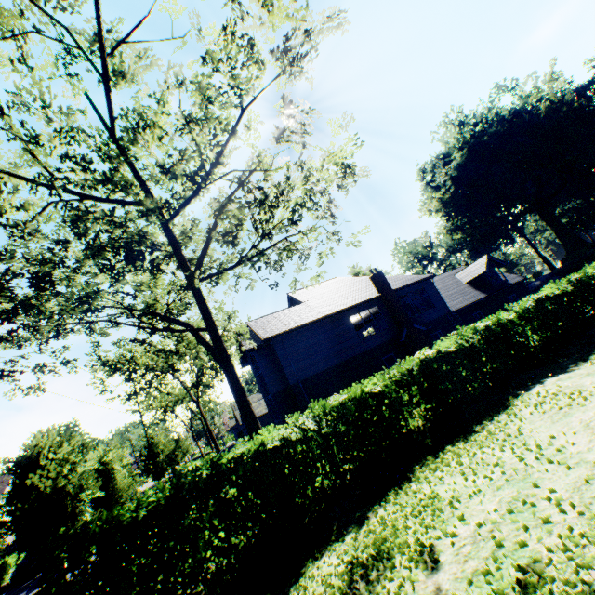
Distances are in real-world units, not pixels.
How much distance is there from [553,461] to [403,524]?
9.87 ft

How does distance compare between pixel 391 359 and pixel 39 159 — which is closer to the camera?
pixel 39 159

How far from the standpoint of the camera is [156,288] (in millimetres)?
12391

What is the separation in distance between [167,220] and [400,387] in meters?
9.38

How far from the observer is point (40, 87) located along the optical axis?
18.9ft

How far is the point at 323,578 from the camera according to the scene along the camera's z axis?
549 cm

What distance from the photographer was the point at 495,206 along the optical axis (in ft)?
157

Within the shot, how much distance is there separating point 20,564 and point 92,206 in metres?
34.4

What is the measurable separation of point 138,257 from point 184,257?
160 centimetres

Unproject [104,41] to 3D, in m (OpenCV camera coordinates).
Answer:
(-3.87, -5.14, 5.96)

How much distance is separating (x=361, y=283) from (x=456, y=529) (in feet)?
74.7

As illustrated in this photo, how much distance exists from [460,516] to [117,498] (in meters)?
21.4

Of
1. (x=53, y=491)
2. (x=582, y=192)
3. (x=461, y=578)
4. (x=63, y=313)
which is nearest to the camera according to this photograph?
(x=461, y=578)

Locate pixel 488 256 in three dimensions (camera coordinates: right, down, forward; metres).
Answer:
(18.33, -3.97, 28.55)

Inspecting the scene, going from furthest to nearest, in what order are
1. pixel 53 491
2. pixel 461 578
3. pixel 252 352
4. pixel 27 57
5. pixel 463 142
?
1. pixel 463 142
2. pixel 252 352
3. pixel 53 491
4. pixel 27 57
5. pixel 461 578

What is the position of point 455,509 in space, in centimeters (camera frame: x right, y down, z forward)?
(289, 390, 546)

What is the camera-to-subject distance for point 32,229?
25.4ft

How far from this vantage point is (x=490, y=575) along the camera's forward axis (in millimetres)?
3881

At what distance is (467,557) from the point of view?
4332 mm

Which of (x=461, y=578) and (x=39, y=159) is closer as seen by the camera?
(x=461, y=578)

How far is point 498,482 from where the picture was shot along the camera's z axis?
18.4 feet

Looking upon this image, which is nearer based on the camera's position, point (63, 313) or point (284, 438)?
point (284, 438)

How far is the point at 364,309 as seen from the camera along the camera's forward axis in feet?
75.6
